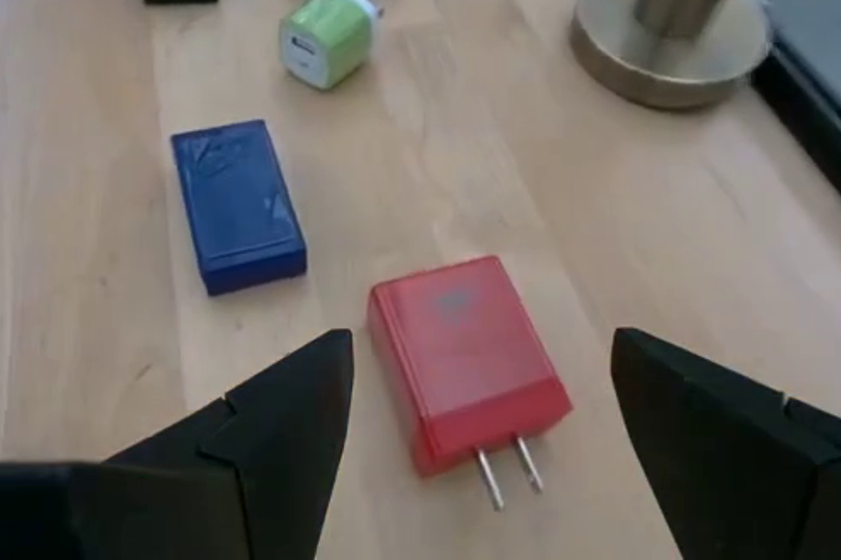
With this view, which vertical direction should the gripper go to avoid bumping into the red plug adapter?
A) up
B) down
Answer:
A) up
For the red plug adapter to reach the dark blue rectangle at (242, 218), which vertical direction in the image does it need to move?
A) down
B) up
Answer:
B) up
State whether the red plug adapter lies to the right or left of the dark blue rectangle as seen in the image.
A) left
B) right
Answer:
B) right
